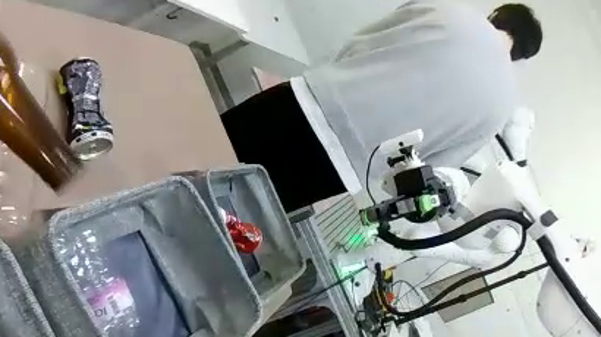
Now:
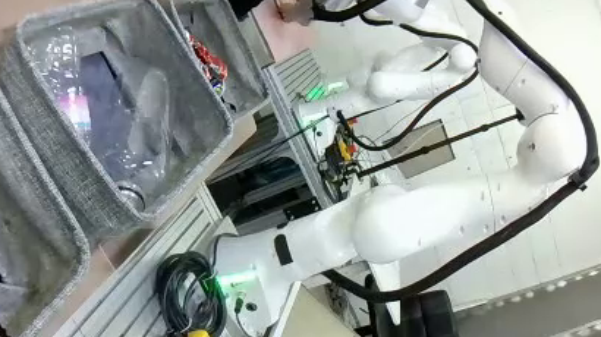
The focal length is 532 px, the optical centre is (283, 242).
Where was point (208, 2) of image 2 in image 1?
[247, 172]
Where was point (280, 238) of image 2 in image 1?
out of view
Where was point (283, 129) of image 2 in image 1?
[322, 279]
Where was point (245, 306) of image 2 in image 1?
out of view
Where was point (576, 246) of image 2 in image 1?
out of view
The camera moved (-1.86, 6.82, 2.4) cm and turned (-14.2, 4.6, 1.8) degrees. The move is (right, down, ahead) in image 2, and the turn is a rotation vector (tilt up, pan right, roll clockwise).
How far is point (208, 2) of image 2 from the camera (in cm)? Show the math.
Match in image 1: (247, 172)
Lens distortion: too large to triangulate
Depth by eye ≈ 89.9 cm
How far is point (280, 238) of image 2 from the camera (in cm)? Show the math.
Match in image 1: out of view, so can't triangulate
Depth by eye ≈ 98.1 cm
